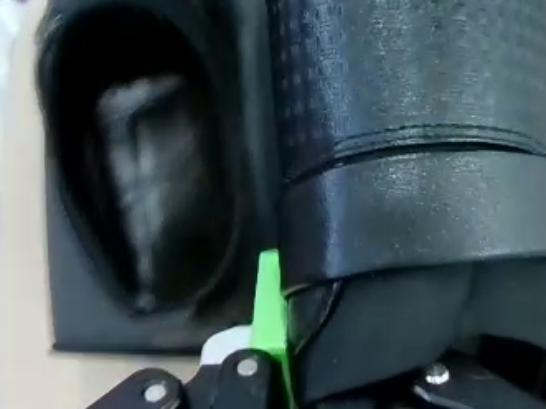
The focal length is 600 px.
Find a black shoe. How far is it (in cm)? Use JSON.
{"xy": [137, 66], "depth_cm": 24.9}
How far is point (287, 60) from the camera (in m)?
0.120
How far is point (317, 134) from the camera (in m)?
0.111
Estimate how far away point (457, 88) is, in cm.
10.4
